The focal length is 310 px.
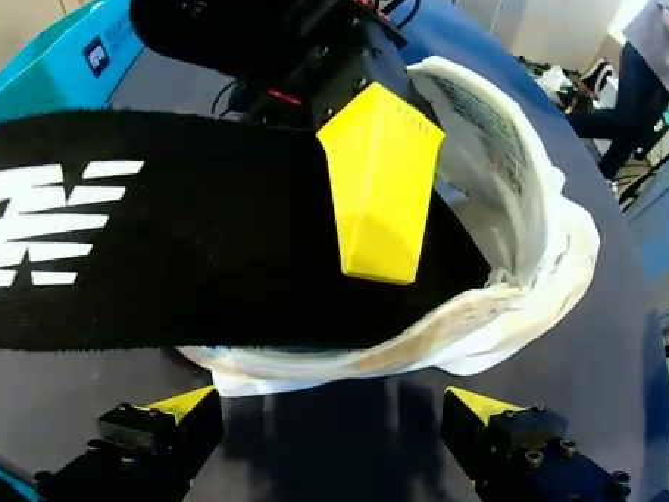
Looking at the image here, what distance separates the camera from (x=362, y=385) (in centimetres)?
17.7

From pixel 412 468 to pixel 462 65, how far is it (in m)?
0.468

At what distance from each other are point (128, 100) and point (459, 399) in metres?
0.469

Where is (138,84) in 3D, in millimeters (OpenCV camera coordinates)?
(-278, -246, 335)

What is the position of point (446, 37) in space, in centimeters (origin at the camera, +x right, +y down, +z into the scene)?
(18.3, -35.9, 40.3)

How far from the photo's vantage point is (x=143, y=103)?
30.9cm

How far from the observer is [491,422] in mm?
70

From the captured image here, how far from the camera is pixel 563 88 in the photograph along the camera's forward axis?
155.0 centimetres

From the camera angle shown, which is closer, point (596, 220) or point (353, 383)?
point (353, 383)

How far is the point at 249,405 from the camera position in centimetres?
16.9

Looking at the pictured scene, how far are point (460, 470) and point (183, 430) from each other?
0.565ft

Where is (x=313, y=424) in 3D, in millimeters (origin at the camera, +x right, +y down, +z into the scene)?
(-12, 104, 165)

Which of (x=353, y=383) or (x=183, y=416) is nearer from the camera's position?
(x=183, y=416)

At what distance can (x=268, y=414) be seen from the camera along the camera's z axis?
0.548 feet

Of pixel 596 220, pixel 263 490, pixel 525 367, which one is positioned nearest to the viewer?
pixel 263 490

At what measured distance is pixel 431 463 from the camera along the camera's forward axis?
0.503 feet

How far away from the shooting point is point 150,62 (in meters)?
0.367

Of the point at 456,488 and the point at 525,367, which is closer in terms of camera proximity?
the point at 456,488

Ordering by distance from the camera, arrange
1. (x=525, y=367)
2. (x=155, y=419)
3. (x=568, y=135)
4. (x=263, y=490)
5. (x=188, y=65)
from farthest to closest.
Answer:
(x=188, y=65)
(x=568, y=135)
(x=525, y=367)
(x=263, y=490)
(x=155, y=419)

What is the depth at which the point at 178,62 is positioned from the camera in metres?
0.355

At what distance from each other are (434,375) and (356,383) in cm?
5.1

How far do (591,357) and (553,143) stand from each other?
0.826 ft

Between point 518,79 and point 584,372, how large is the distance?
40.8 centimetres
